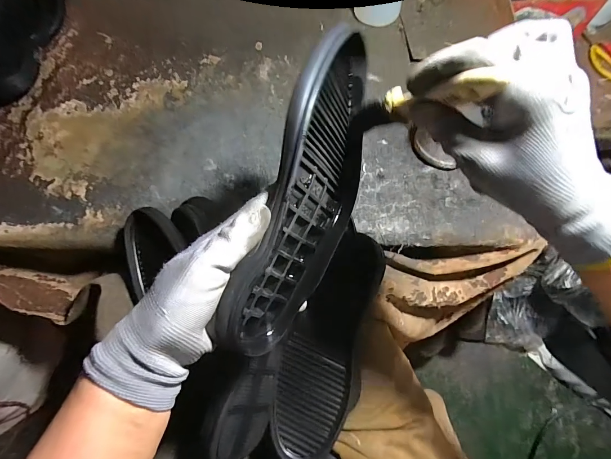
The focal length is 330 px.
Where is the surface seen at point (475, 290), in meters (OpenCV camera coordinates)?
(0.273, 0.098, 0.532)

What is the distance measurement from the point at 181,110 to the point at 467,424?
98.9 cm

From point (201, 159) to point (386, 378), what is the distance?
41.6cm

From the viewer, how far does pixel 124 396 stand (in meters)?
0.206

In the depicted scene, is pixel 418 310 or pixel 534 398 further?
pixel 534 398

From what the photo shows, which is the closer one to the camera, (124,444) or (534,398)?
(124,444)

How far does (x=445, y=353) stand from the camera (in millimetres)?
907

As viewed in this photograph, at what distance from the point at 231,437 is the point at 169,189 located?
0.343m

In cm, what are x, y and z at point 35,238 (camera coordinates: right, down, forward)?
(-37.8, 1.2, 46.4)

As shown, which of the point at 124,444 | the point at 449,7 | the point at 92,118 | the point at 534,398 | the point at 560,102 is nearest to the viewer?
the point at 560,102

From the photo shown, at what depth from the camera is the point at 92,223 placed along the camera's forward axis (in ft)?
1.544

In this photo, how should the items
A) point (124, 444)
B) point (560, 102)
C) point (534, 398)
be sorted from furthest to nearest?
point (534, 398)
point (124, 444)
point (560, 102)

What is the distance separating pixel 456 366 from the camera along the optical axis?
90.1cm

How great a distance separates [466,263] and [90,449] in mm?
485

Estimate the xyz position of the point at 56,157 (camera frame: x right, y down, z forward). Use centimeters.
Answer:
(-38.7, -11.2, 51.3)

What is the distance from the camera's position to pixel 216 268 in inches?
8.12

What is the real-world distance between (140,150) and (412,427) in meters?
0.550

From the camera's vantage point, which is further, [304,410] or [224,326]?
[304,410]

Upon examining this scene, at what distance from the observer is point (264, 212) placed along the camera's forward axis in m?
0.227

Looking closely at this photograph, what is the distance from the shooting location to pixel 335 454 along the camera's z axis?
0.385m

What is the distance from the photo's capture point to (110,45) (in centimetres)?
62.6

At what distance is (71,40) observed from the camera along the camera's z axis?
626mm

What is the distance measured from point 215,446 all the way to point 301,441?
111 millimetres
